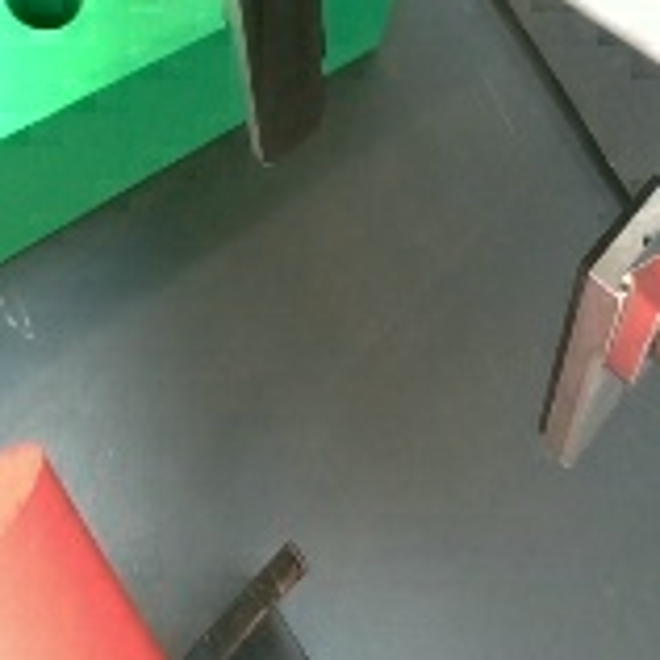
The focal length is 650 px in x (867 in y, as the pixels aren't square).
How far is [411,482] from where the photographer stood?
0.239 metres

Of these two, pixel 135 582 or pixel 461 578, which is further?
pixel 461 578

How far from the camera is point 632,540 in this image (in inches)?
9.93

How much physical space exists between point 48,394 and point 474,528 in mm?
153

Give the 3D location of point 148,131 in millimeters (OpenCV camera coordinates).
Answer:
(-61, -50, 228)

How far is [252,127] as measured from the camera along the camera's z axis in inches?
6.43

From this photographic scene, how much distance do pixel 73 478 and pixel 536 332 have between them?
7.13 inches

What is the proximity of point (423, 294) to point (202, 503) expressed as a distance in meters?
0.105

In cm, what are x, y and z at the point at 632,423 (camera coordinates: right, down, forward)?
(12.9, 3.0, 26.7)

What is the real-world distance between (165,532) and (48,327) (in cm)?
6.5

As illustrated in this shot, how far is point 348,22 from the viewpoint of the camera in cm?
25.8

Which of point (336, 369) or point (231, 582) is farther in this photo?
point (336, 369)

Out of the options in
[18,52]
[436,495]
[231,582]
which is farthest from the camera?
[436,495]

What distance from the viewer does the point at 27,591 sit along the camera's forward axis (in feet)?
0.328

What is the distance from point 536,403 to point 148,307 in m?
0.152

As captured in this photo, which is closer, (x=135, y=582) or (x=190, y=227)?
(x=135, y=582)

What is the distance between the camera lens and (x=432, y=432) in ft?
0.807

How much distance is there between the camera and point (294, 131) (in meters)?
0.168

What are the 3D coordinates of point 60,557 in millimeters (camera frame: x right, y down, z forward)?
(-43, 27, 106)

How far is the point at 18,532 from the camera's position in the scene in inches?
3.95

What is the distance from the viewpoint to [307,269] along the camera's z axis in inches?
9.94

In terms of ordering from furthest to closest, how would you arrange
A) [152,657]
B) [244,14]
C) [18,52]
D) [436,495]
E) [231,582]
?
[436,495] → [231,582] → [18,52] → [244,14] → [152,657]

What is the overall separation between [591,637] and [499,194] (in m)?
0.143
